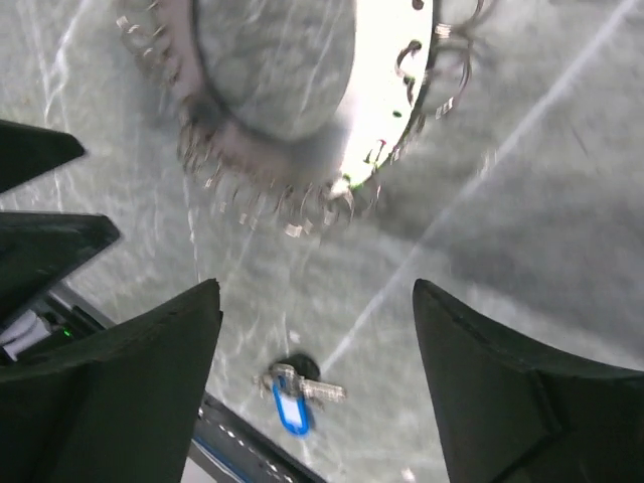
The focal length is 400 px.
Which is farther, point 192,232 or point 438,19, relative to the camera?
point 192,232

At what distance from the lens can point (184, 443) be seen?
0.117 m

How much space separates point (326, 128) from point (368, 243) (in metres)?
0.053

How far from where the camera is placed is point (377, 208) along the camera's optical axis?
0.166 metres

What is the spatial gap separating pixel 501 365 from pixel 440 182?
3.26 inches

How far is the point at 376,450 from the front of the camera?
0.243 metres

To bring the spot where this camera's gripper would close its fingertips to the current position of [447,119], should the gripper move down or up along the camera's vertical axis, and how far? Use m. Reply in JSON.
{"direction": "up", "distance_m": 0.059}

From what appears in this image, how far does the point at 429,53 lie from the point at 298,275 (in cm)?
12.7

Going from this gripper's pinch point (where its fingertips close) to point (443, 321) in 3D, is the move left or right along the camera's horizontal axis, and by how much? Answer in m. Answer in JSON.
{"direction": "right", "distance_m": 0.039}

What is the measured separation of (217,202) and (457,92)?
5.78 inches

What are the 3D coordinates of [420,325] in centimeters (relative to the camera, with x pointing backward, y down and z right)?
(-15.0, 3.3, 3.4)

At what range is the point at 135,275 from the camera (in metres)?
0.336

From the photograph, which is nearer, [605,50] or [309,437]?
[605,50]

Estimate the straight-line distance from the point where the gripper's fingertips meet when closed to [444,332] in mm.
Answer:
52

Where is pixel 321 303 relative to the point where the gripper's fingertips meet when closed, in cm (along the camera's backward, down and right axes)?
(-6.3, 1.6, 0.1)

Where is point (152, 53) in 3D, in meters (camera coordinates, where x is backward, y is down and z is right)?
(-0.204, -0.097, -0.092)

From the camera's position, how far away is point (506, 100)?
0.399ft

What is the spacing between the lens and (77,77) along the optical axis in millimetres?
256

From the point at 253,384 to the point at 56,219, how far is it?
19.6cm

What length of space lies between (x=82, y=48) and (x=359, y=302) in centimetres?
22.6

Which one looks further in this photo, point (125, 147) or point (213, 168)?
point (125, 147)

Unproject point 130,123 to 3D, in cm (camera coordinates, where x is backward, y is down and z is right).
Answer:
(-24.3, -7.2, -12.3)

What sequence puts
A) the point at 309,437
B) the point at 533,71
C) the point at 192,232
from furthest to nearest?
the point at 309,437 > the point at 192,232 > the point at 533,71

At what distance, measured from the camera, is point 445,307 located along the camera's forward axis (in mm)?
115

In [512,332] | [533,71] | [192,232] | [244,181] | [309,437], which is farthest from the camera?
[309,437]

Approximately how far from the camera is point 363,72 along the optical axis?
14.4 cm

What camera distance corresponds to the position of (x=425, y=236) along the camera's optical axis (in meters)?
0.159
